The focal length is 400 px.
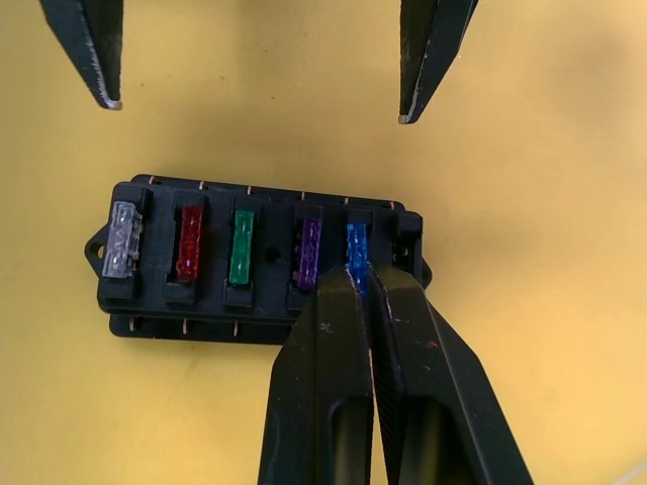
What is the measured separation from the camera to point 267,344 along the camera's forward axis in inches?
4.82

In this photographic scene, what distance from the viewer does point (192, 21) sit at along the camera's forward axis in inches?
5.44

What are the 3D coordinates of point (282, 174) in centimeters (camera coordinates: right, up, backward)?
(-1.4, 2.4, -13.7)

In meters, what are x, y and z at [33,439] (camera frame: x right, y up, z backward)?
(-0.078, -0.053, -0.107)

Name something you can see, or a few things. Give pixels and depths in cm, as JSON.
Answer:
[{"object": "grey fuse", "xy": [120, 238], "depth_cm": 10.7}, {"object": "purple fuse", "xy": [308, 253], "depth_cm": 11.6}, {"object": "green fuse", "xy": [242, 245], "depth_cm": 11.4}, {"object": "blue fuse", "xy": [355, 245], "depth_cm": 11.0}, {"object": "red fuse", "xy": [189, 243], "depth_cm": 11.1}]

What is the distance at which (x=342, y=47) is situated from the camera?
15.1 centimetres

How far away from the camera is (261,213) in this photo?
0.119 meters

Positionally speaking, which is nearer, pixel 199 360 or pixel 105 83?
pixel 105 83

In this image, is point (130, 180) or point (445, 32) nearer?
point (445, 32)

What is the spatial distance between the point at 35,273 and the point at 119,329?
30 mm

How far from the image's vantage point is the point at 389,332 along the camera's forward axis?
0.068 m

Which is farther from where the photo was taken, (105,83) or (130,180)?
(130,180)

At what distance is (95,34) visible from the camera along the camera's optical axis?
0.268 feet

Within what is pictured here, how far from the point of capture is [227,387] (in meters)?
0.120

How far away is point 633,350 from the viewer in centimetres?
15.4

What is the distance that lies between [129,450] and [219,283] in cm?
5.3

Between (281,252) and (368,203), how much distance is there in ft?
0.116

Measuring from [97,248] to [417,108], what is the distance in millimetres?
100
